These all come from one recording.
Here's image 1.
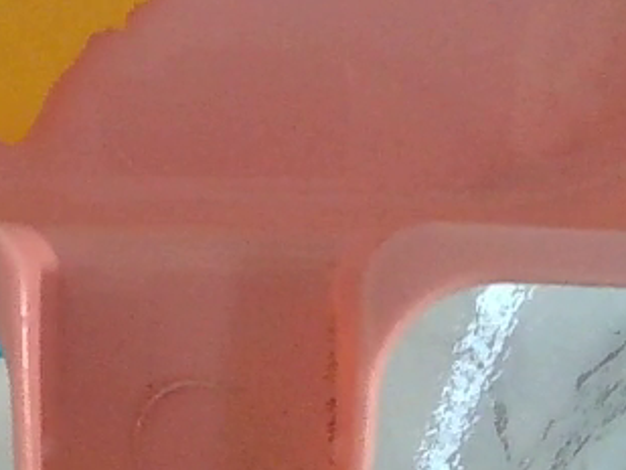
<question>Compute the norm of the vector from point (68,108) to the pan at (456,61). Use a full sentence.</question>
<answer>distance from point (68,108) to the pan at (456,61) is roughly 0.045 m</answer>
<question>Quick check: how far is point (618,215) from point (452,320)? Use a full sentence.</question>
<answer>Taking depth into account, point (618,215) and point (452,320) are 0.059 m apart.</answer>
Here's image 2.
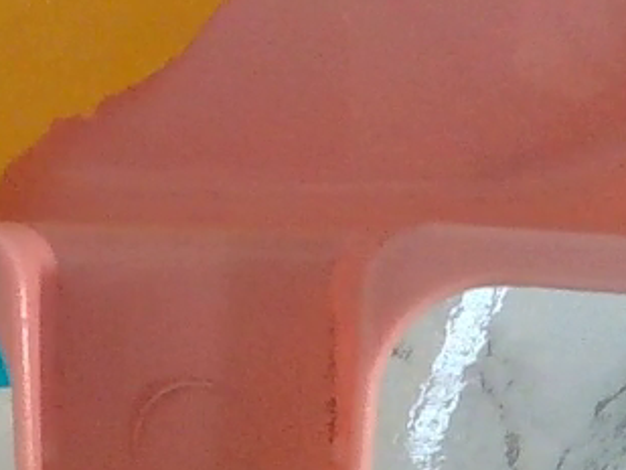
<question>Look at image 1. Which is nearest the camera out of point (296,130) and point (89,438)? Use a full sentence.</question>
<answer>Weighing point (296,130) against point (89,438) for camera distance, the nearer is point (89,438).</answer>
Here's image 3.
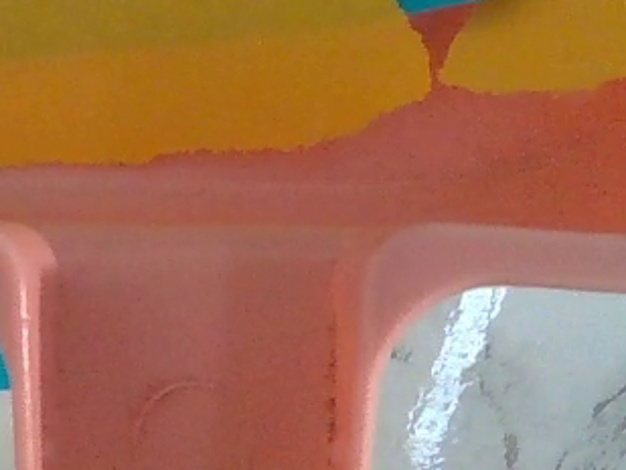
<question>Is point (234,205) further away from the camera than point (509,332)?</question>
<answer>no</answer>
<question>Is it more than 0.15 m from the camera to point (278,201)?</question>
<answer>no</answer>
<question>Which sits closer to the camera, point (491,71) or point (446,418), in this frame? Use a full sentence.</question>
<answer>For point (491,71) versus point (446,418), closer to the camera is point (491,71).</answer>
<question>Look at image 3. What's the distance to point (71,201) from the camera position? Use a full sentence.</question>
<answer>Point (71,201) lies at roughly 0.084 m from the camera.</answer>
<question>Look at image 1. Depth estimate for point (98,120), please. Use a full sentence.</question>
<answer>The picture puts point (98,120) at a depth of 0.092 m.</answer>
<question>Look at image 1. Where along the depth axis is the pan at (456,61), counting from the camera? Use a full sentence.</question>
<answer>Looking through the camera, the pan at (456,61) is about 0.095 m away.</answer>
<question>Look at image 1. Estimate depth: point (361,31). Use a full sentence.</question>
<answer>From where the picture was taken, point (361,31) is about 0.095 m away.</answer>
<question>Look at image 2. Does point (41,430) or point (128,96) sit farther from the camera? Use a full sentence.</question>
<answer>Comparing point (41,430) with point (128,96), the object at greater depth is point (128,96).</answer>
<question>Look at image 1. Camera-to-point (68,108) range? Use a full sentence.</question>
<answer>Point (68,108) is at a depth of 0.092 m.</answer>
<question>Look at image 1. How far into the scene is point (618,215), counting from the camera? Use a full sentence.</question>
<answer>From where the picture was taken, point (618,215) is about 0.079 m away.</answer>
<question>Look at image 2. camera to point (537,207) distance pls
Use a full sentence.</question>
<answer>The estimated depth of point (537,207) from the camera is 0.086 m.</answer>
